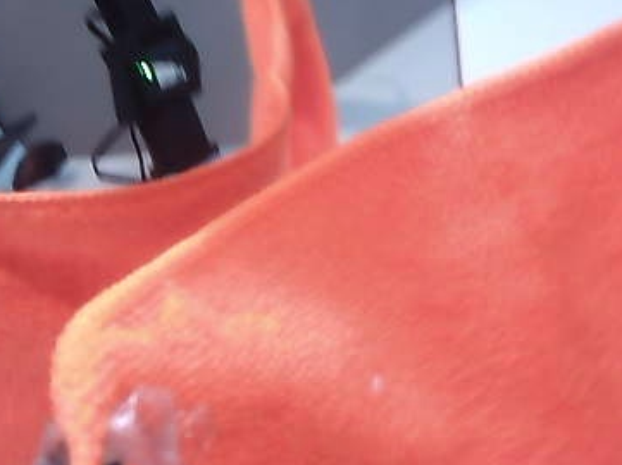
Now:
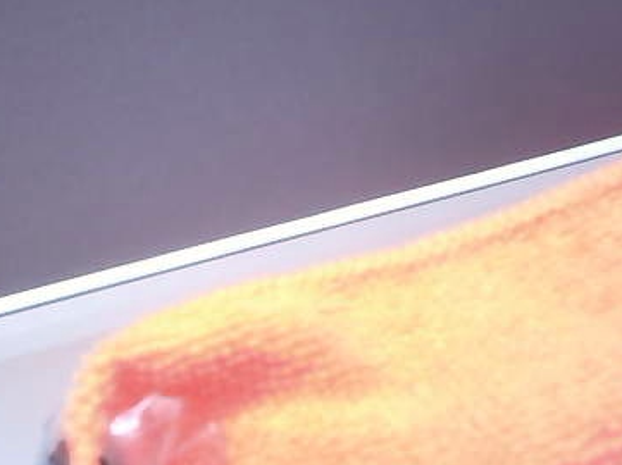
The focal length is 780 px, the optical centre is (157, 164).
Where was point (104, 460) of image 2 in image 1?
on the gripper
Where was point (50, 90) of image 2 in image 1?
out of view
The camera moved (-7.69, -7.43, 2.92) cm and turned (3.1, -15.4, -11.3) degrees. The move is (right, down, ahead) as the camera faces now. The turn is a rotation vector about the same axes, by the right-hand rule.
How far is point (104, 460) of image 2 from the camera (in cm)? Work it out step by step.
In image 1: it moves with the camera, so can't triangulate
Depth by eye ~ 9.1 cm
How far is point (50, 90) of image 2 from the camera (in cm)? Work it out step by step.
In image 1: out of view, so can't triangulate
Depth by eye ~ 37.0 cm
